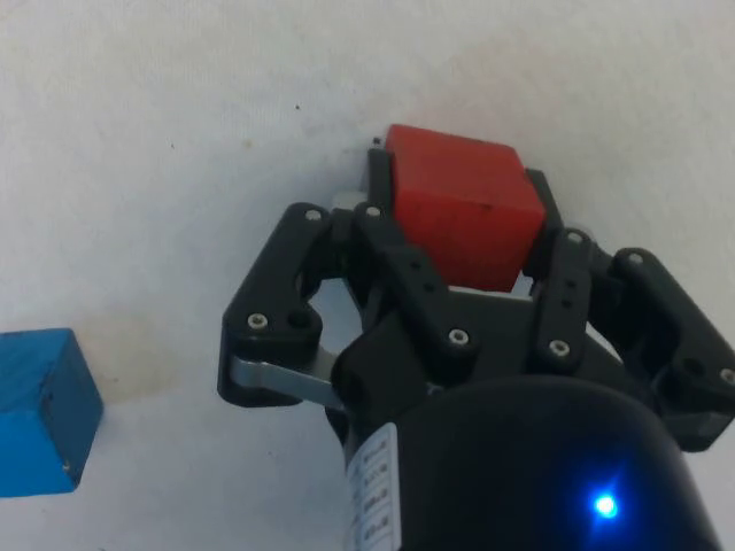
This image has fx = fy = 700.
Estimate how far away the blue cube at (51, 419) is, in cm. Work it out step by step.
Actual span ≈ 6.8 cm
Endpoints: (51, 330), (51, 494)
Span in pixels = 494 − 330 = 164 px
Depth = focal length × actual span ÷ span in pixels = 700 × 6.8 ÷ 164 = 29.0 cm
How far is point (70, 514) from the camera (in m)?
0.381
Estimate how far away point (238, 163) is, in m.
0.263
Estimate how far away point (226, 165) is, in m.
0.264
